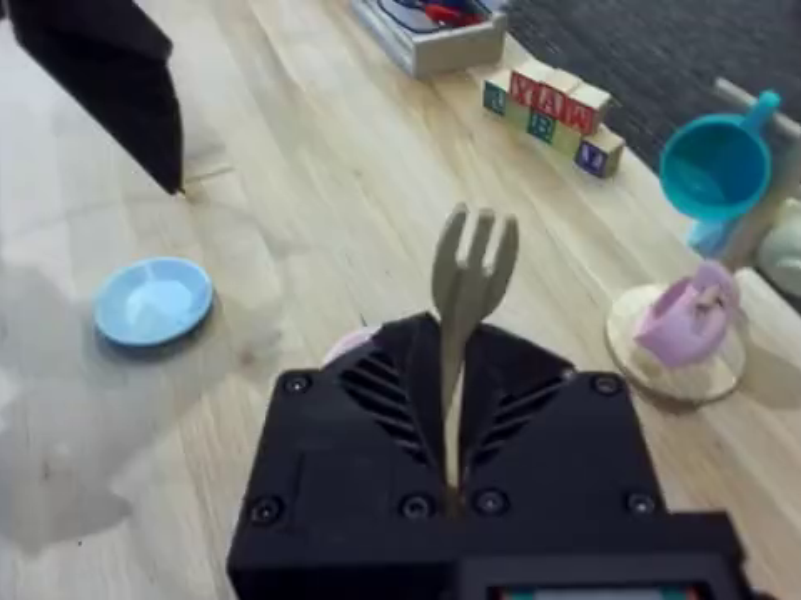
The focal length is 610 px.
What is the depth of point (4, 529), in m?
0.34
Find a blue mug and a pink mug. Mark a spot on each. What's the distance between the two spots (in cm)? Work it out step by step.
Blue mug: at (713, 159), depth ≈ 34.6 cm
Pink mug: at (681, 317), depth ≈ 35.8 cm
Offset in the image plane ≈ 9.2 cm
Depth offset = 35.8 - 34.6 = 1.2 cm
Distance = √(offset in the image plane² + depth offset²) = √(9.2² + 1.2²) = 9.3 cm
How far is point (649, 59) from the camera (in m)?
2.42
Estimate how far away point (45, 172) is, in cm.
52.3
